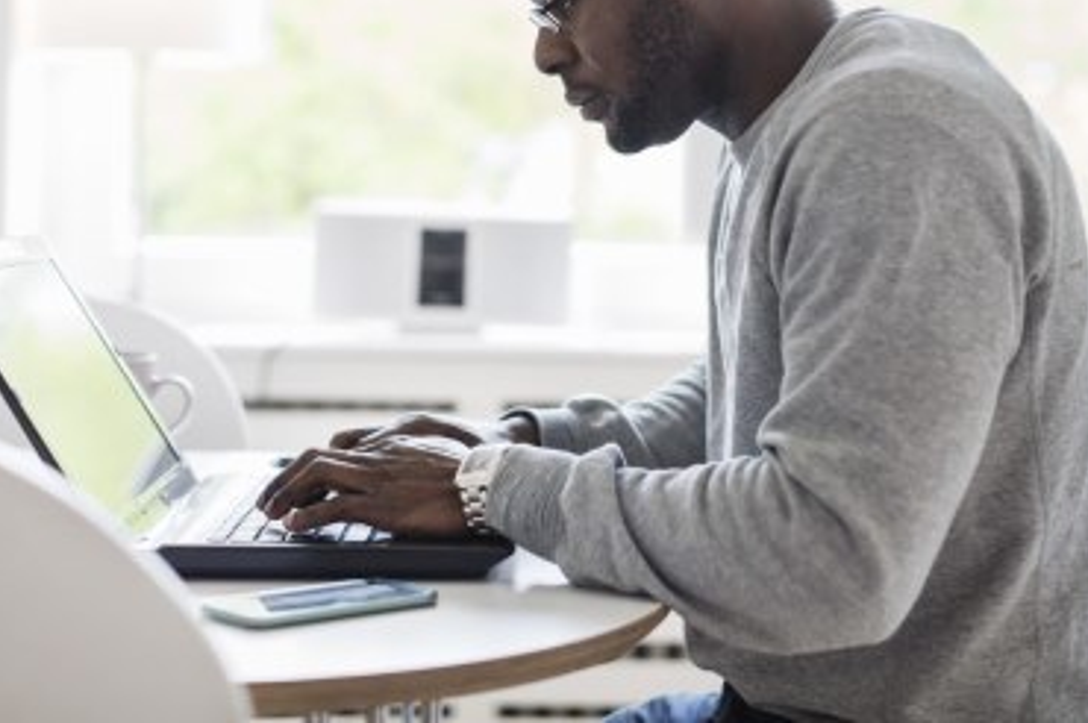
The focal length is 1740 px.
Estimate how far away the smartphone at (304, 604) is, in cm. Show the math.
Edges: (208, 618), (436, 589)
True span across the view ≈ 16.0 cm
Span in the image = √((436 - 208)² + (618 - 589)²) = 230 px
Distance = focal length · true span / span in the image = 1740 · 16.0 / 230 = 121.0 cm
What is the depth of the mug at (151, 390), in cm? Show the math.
Edges: (127, 349), (180, 432)
True span across the view ≈ 11.2 cm
Span in the image = √((180 - 127)² + (432 - 349)²) = 98 px
Distance = focal length · true span / span in the image = 1740 · 11.2 / 98 = 198.9 cm
